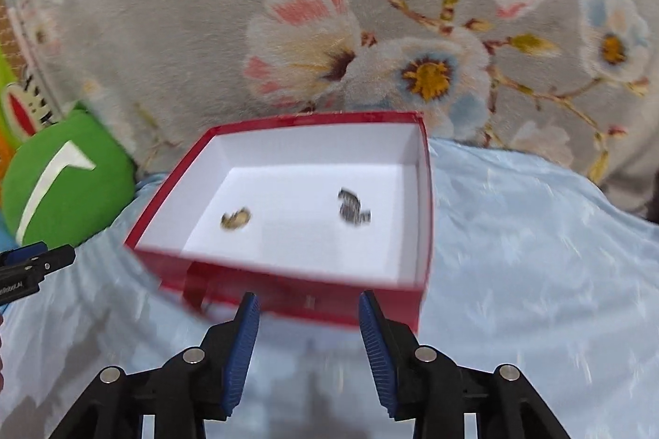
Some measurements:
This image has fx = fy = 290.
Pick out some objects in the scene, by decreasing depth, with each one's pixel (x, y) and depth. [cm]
1. gold hair clip: [240, 218]; 40.0 cm
2. red and white box: [306, 215]; 37.9 cm
3. silver hair clip: [350, 211]; 36.5 cm

